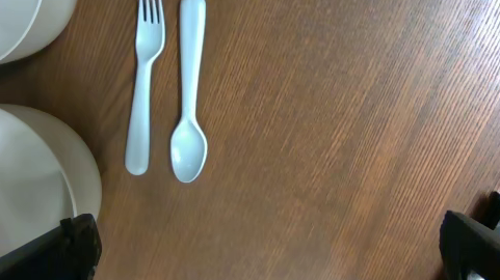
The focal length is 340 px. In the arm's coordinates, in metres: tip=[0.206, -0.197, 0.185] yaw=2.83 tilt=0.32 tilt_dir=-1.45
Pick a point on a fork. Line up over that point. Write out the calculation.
Fork: pixel (150, 42)
Where the gripper would land: (293, 118)
Offset right in the image ≈ -0.123 m
Offset up in the image ≈ 0.063 m
Image right, in the arm's axes = (cos(yaw), sin(yaw)) = (cos(2.83), sin(2.83)) = (-0.952, 0.307)
Image up, in the arm's axes = (-sin(yaw), cos(yaw)) = (-0.307, -0.952)
Move = offset right * image right + offset up * image up = -0.123 * (-0.952, 0.307) + 0.063 * (-0.307, -0.952) = (0.098, -0.098) m
Goal = tip + move = (0.206, -0.197) + (0.098, -0.098) = (0.304, -0.295) m
Length of the move = sqrt(0.098^2 + (-0.098)^2) = 0.139 m
Lined up already (within 0.02 m)? 0.139 >= 0.02, so no
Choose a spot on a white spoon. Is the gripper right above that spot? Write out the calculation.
White spoon: pixel (188, 148)
Where the gripper would land: (293, 118)
Offset right in the image ≈ -0.091 m
Offset up in the image ≈ -0.028 m
Image right, in the arm's axes = (cos(yaw), sin(yaw)) = (cos(2.83), sin(2.83)) = (-0.952, 0.307)
Image up, in the arm's axes = (-sin(yaw), cos(yaw)) = (-0.307, -0.952)
Move = offset right * image right + offset up * image up = -0.091 * (-0.952, 0.307) + (-0.028) * (-0.307, -0.952) = (0.095, -0.001) m
Goal = tip + move = (0.206, -0.197) + (0.095, -0.001) = (0.301, -0.198) m
Length of the move = sqrt(0.095^2 + (-0.001)^2) = 0.095 m
Lined up (within 0.02 m)? 0.095 >= 0.02, so no
